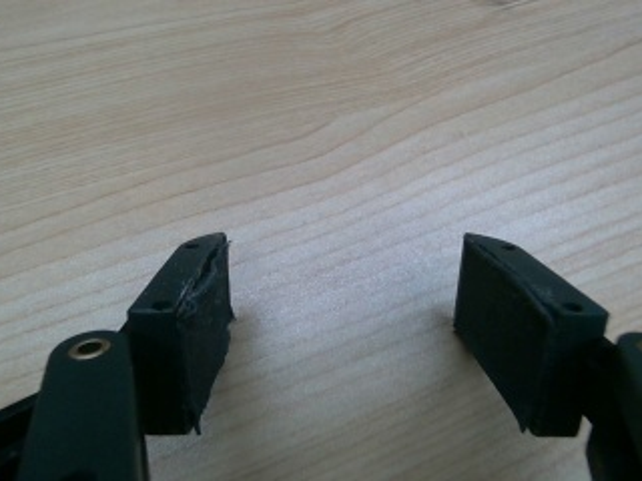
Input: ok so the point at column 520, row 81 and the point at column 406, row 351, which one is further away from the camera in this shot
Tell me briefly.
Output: The more distant is the point at column 520, row 81.
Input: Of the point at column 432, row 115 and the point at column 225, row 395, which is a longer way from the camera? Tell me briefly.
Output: The point at column 432, row 115, it's more distant.
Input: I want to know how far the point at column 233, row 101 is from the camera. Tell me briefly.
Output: That's 0.15 m.
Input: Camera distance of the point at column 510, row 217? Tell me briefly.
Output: Close to 0.13 m.
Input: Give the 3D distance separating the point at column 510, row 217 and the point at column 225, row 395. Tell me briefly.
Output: Approximately 0.09 m.
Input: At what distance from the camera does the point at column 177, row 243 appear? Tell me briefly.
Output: 0.12 m or so.
